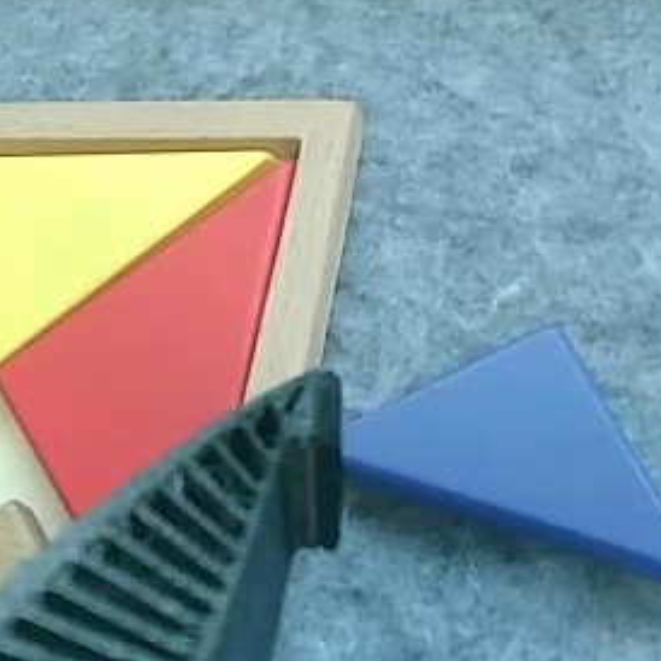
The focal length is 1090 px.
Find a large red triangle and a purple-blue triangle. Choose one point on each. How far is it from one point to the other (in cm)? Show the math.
Large red triangle: at (148, 360), depth ≈ 19.3 cm
Purple-blue triangle: at (512, 440), depth ≈ 17.3 cm
Offset in the image plane ≈ 6.3 cm
Depth offset = 19.3 - 17.3 = 2.0 cm
Total distance = √(offset in the image plane² + depth offset²) = √(6.3² + 2.0²) = 6.6 cm
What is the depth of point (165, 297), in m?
0.20
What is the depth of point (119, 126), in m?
0.22
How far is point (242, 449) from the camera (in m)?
0.12
